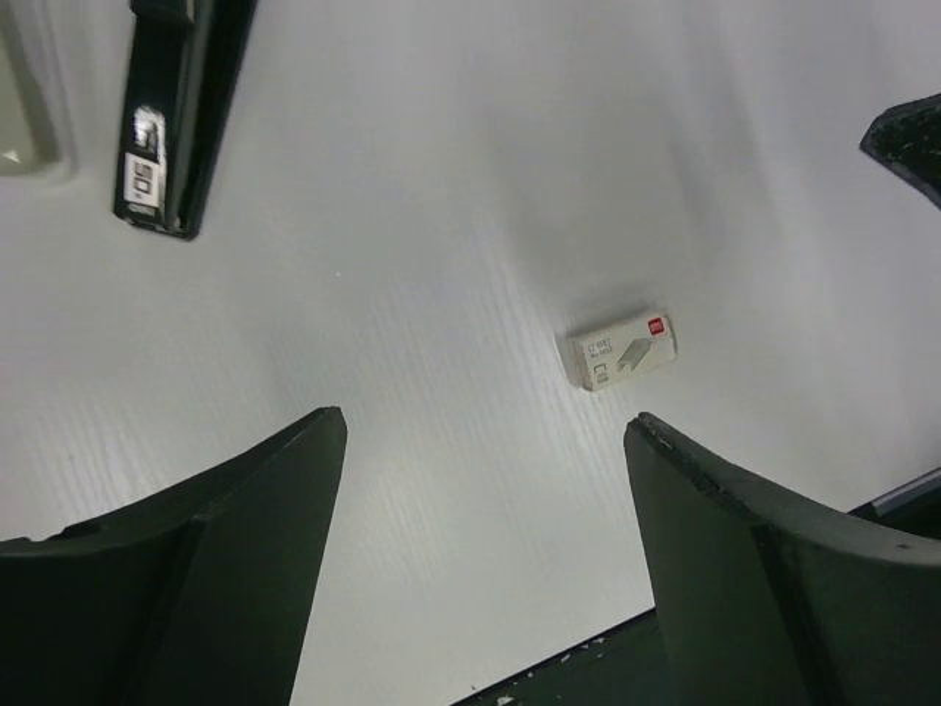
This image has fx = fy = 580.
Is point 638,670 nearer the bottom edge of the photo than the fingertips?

yes

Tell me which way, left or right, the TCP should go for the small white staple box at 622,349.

right

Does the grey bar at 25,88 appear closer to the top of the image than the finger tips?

yes

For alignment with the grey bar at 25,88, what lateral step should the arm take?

left by 19.4 cm

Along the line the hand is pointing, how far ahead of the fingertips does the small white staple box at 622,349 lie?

12.6 cm

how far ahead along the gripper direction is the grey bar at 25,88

15.7 cm

